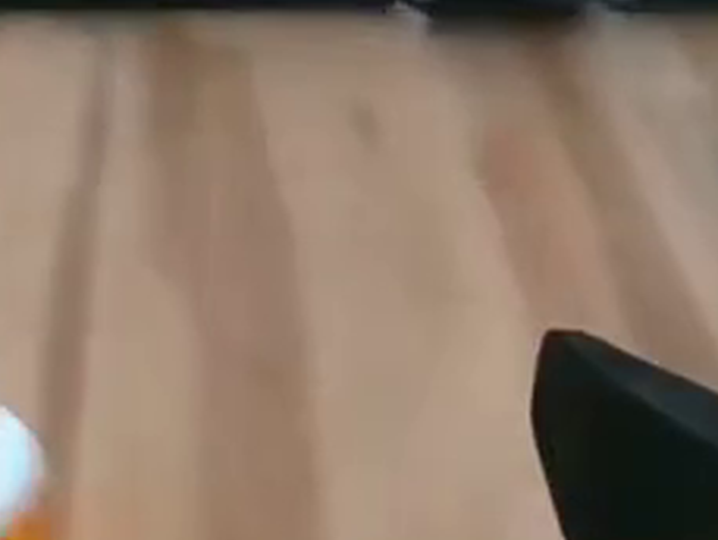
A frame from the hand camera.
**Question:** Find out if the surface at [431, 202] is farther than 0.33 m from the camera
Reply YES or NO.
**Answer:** YES

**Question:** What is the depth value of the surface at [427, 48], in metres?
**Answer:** It's roughly 0.555 m from the lens.

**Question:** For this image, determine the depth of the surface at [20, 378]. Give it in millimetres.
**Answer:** Somewhere near 383 mm.

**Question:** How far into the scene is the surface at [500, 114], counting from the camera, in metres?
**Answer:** Close to 0.524 m.

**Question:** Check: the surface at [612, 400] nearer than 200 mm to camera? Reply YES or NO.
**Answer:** YES

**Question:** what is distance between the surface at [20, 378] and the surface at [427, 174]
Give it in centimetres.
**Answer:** Close to 21.2 cm.

